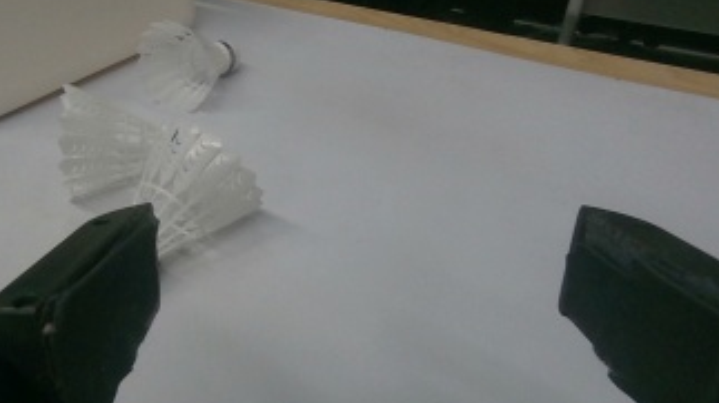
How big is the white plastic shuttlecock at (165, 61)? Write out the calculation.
Actual span ≈ 5.9 cm
Edges: (139, 51), (215, 81)
Span in the image = √((215 − 139)² + (81 − 51)²) = 82 px
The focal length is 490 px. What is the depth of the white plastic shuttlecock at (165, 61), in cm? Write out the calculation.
Depth = focal length × actual span ÷ span in the image = 490 × 5.9 ÷ 82 = 35.3 cm
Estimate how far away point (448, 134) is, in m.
0.318
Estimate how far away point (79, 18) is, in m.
0.364
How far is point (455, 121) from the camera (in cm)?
33.1
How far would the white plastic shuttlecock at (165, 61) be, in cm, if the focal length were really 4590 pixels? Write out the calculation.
Depth = focal length × actual span ÷ span in the image = 4590 × 5.9 ÷ 82 = 330.3 cm
